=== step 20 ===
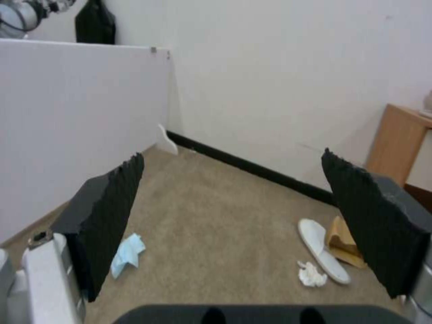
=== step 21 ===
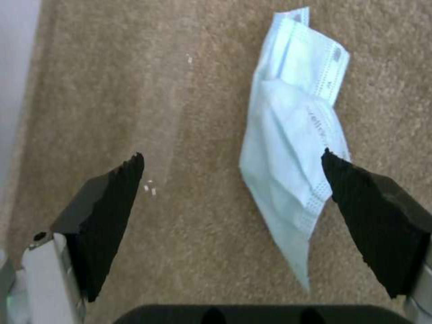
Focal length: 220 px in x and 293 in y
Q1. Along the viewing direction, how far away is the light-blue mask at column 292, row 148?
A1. 14.3 cm

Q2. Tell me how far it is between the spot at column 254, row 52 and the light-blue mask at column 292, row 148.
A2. 8.1 cm

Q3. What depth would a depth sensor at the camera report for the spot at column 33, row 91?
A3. 26.0 cm

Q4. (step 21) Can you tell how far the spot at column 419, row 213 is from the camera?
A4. 7.6 cm

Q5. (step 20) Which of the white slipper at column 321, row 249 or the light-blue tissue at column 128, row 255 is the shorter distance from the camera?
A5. The light-blue tissue

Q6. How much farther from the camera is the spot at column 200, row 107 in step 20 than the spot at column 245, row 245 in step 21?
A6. 107.6 cm

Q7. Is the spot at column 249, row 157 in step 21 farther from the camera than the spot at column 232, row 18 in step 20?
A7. No

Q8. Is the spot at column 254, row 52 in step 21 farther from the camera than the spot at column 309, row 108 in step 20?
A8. No

